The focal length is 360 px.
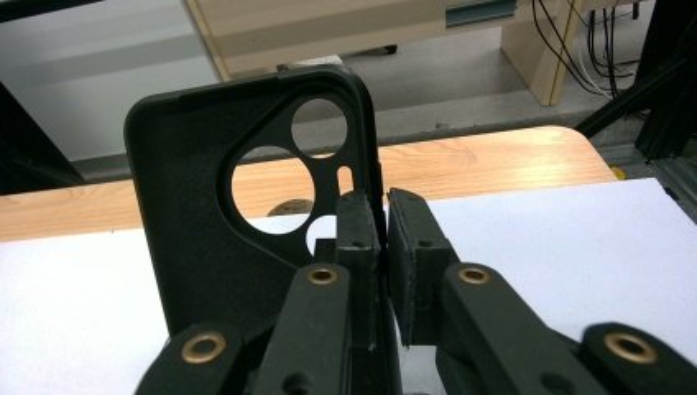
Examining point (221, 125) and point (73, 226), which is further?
point (73, 226)

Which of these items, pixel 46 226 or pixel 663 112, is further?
pixel 663 112

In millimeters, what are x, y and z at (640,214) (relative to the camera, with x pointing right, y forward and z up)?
(174, 211, -11)

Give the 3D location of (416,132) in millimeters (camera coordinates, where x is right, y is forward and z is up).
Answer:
(268, 1381, 249)

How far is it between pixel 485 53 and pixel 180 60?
1.370m

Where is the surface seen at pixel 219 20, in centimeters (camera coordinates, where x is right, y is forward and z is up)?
(-42.6, 118.3, 58.7)

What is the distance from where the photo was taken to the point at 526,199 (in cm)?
23.6

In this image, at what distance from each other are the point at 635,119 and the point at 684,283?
1.296 m

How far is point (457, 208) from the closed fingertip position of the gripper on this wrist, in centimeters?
14.8

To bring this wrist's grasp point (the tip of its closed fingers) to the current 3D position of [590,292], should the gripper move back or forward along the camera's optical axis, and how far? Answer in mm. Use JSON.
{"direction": "forward", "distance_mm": 72}

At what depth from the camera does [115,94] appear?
1.350 metres

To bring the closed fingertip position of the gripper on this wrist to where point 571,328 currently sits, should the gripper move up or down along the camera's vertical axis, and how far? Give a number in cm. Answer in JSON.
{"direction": "down", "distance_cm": 5.8}

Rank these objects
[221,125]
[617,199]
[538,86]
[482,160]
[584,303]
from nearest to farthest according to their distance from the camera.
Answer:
[221,125] → [584,303] → [617,199] → [482,160] → [538,86]

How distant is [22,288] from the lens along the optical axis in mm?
269

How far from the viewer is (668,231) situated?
0.656 feet

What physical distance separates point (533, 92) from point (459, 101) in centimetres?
28.3

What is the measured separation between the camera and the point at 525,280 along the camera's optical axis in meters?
0.195

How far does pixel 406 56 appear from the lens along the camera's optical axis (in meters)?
1.874

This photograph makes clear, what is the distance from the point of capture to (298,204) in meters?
0.310

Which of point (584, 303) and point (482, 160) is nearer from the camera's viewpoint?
point (584, 303)

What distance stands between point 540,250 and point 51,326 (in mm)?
316

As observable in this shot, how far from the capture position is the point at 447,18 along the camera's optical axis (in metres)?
1.144

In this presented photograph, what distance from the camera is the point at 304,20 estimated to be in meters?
1.175

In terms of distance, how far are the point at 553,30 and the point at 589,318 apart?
126.2 cm

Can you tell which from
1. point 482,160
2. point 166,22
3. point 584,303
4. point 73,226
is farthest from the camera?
point 166,22

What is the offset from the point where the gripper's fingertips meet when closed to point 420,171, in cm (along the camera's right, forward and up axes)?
(5.3, 19.0, 2.8)

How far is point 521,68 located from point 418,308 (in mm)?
1686
